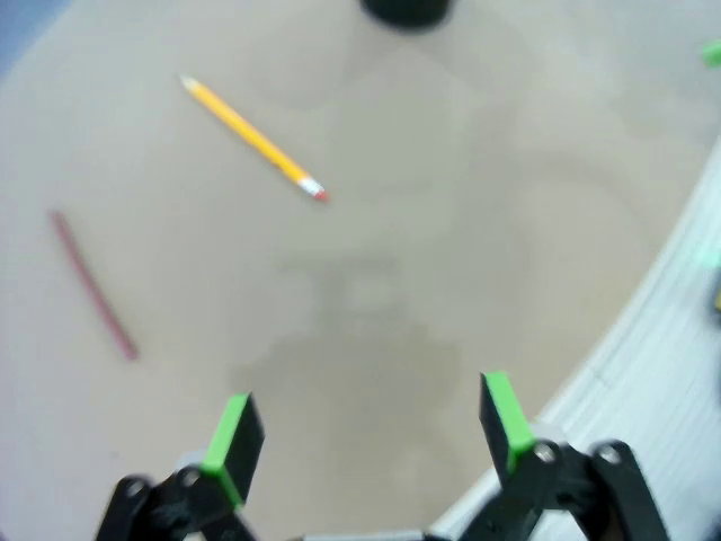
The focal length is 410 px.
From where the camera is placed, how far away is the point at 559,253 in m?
0.294

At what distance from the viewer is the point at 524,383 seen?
0.289 meters

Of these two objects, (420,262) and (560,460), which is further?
(420,262)

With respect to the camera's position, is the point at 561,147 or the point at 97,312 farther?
the point at 561,147

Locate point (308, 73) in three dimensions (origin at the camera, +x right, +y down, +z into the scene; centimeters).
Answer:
(-4.2, -15.7, 28.5)

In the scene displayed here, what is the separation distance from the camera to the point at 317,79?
28.5 centimetres

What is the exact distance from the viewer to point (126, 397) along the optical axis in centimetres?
26.7

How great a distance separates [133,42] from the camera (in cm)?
27.7

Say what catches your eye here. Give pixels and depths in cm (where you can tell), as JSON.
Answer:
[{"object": "pen holder", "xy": [406, 10]}, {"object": "yellow pen", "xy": [254, 138], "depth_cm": 27.6}, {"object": "reddish-brown pen", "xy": [94, 285], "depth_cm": 26.6}]

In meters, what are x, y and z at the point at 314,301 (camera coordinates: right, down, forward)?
(-0.033, 0.016, 0.280)

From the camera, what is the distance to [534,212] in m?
0.293

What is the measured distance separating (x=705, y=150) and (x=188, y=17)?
0.525 metres

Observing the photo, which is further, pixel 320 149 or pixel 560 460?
pixel 320 149

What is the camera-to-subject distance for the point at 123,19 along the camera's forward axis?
27.7 centimetres

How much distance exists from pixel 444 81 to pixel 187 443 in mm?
340

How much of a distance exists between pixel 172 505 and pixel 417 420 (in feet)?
0.721

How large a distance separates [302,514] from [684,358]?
53.0 cm

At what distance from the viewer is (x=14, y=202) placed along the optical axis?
26.4cm
